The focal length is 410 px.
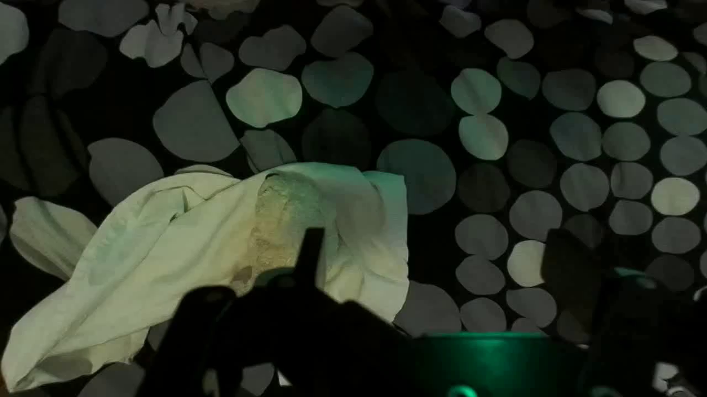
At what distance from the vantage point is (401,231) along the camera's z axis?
0.410m

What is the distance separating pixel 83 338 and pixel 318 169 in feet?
0.919

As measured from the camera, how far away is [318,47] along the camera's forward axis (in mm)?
435

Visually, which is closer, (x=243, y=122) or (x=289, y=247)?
(x=289, y=247)

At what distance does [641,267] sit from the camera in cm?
41.8

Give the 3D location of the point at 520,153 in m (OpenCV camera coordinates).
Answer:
(0.166, -0.047, 0.409)

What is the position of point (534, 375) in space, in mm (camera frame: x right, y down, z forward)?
(37, 36, 84)

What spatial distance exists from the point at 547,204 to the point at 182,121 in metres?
0.392

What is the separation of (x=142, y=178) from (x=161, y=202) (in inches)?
1.82

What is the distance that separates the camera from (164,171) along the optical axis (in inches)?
17.52

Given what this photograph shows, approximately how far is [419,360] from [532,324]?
1.399 feet

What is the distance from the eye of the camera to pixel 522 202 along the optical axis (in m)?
0.412

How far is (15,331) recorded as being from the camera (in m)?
0.366

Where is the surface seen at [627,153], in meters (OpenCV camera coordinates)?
(0.267, -0.046, 0.399)

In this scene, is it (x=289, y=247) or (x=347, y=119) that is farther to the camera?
(x=347, y=119)

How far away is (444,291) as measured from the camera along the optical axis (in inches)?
17.90

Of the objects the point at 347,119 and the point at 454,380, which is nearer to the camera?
the point at 454,380

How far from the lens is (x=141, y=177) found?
448 millimetres

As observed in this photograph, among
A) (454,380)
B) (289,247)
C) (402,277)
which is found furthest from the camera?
(402,277)

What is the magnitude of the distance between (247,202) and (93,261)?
5.98 inches

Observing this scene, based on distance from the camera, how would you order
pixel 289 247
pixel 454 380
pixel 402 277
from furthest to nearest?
pixel 402 277 → pixel 289 247 → pixel 454 380

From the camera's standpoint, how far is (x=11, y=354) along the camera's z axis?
36.1 cm

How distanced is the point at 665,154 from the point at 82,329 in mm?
584
